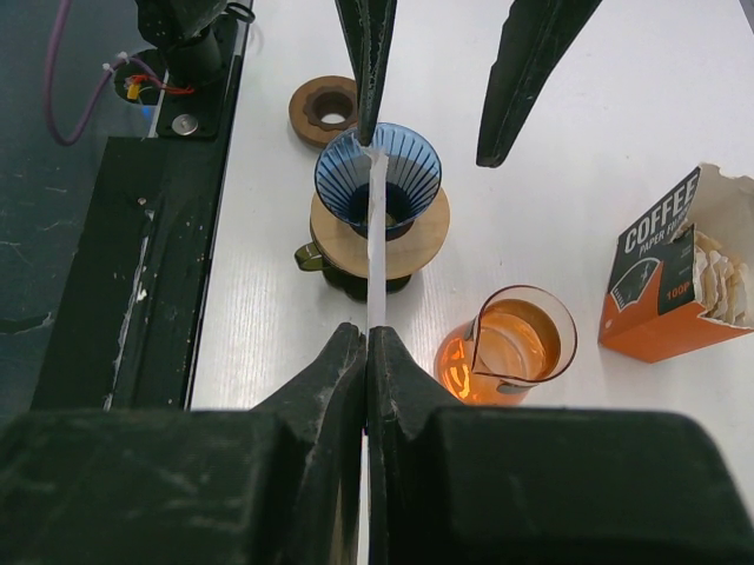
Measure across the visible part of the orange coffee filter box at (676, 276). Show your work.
Actual size ≈ 15.1 cm
Opposite edges: (676, 185), (676, 354)
Apparent size = 354 − 185 = 169 px
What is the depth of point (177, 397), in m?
0.422
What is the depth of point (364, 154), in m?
0.380
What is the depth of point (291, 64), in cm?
58.4
